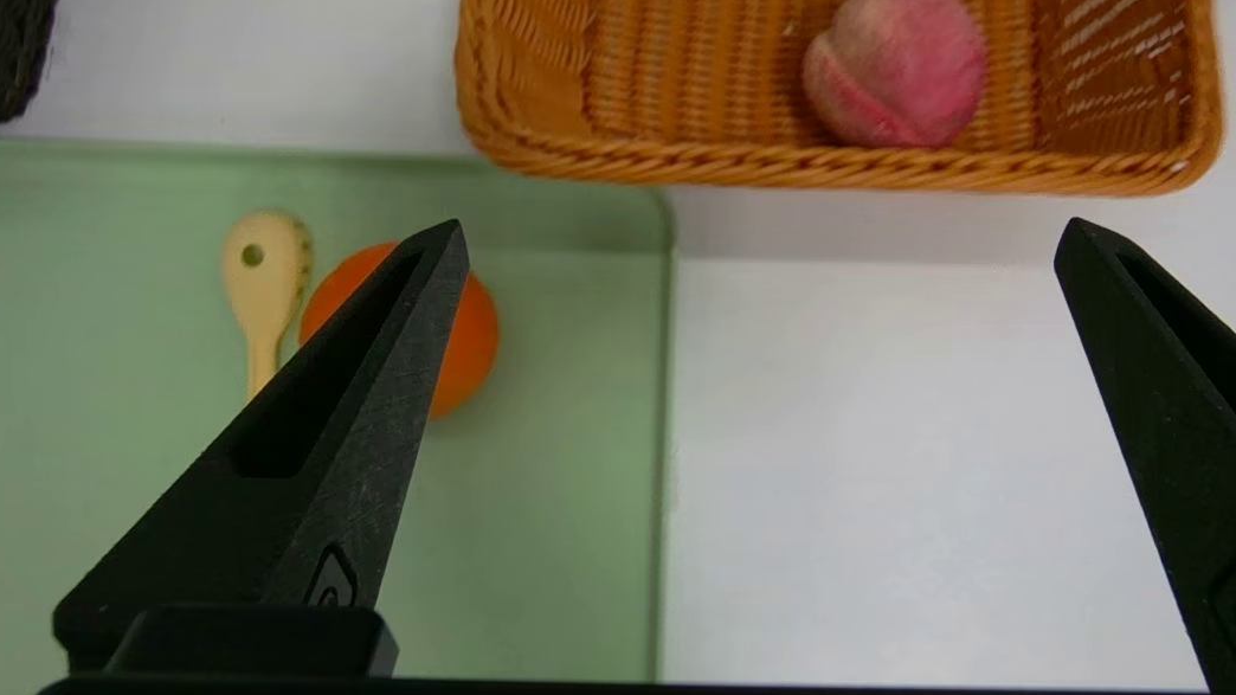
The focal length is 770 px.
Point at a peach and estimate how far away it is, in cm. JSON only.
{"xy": [895, 62], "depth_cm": 30.1}
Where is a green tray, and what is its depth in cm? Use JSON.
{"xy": [83, 416], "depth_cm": 33.7}
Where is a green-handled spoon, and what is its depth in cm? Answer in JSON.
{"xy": [263, 276], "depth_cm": 33.4}
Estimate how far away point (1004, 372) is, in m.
0.36
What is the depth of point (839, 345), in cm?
35.9
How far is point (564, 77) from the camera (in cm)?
35.6
